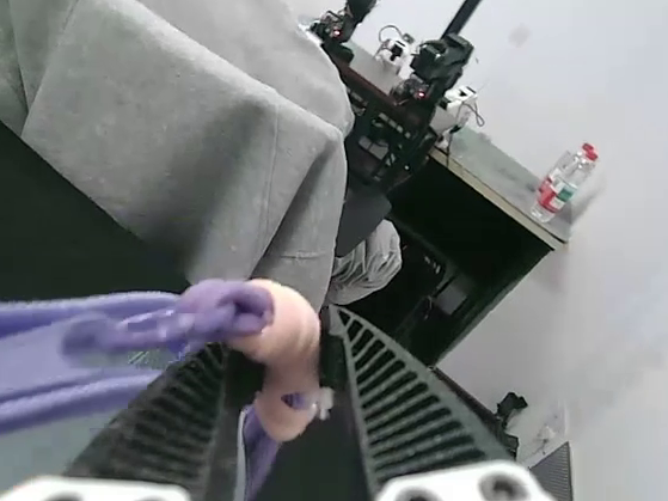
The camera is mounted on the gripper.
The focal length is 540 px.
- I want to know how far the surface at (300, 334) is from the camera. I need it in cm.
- The surface at (300, 334) sits about 11.6 centimetres away.
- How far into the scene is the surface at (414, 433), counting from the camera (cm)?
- Maybe 8.9 centimetres.
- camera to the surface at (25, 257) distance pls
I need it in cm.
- Close to 36.2 centimetres.
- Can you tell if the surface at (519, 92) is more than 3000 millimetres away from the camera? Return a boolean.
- False
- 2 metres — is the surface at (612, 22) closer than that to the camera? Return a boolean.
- True
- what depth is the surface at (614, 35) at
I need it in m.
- About 1.474 metres.
